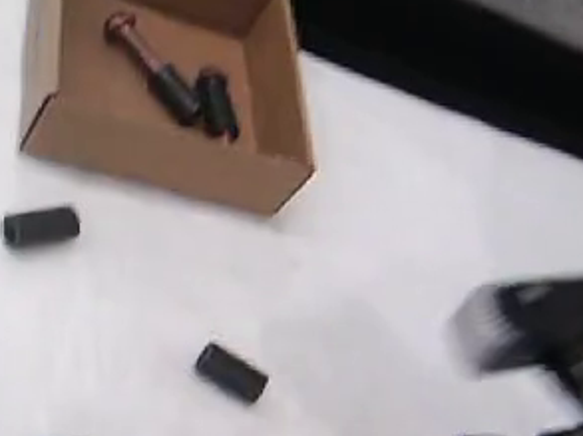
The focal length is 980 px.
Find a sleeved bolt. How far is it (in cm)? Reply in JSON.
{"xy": [156, 70], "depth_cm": 55.8}
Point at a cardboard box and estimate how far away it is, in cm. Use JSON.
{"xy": [142, 140], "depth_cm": 49.0}
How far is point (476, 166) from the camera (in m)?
0.69
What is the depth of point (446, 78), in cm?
76.2
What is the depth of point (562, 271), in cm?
67.1
